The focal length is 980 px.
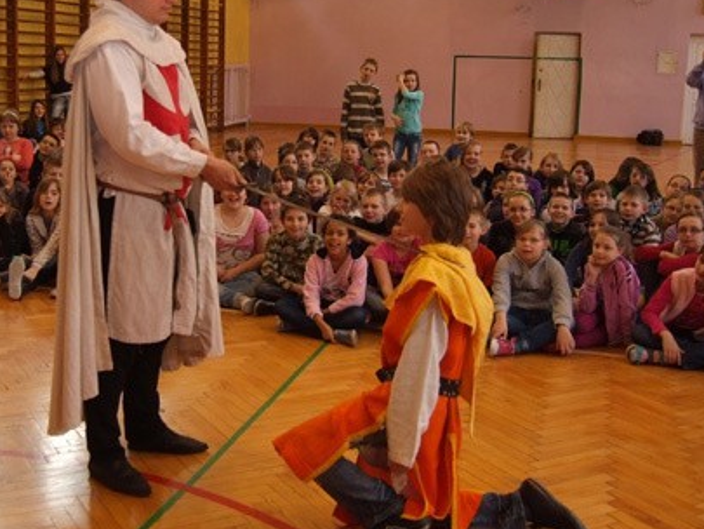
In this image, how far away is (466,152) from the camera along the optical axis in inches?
323

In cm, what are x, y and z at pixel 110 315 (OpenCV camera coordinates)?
(-79, 17, 316)

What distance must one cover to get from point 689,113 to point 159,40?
49.7 feet

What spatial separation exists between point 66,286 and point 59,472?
78 cm

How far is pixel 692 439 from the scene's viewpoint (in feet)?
13.3

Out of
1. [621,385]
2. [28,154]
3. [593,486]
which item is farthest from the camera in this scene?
[28,154]

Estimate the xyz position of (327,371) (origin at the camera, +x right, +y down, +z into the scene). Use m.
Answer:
(-0.12, 0.52, 4.80)

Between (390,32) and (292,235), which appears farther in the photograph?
(390,32)

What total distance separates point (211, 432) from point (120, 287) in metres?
0.94

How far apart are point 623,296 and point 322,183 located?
248 centimetres

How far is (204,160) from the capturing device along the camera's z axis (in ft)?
10.0

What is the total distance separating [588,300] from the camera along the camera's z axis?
540 centimetres

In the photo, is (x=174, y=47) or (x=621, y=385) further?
(x=621, y=385)

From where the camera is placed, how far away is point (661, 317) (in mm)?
5253

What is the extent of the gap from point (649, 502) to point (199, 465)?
157cm

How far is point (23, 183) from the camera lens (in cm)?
818

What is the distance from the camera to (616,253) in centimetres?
535

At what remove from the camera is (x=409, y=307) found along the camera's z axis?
9.08 ft

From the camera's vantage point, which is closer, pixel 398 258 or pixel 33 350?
pixel 33 350

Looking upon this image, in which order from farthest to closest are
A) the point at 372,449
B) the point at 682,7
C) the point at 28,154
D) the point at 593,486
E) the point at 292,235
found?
the point at 682,7, the point at 28,154, the point at 292,235, the point at 593,486, the point at 372,449

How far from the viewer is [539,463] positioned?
12.2 feet

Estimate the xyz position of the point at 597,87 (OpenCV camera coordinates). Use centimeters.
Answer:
(424, -306, 1713)

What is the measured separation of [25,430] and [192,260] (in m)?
1.09
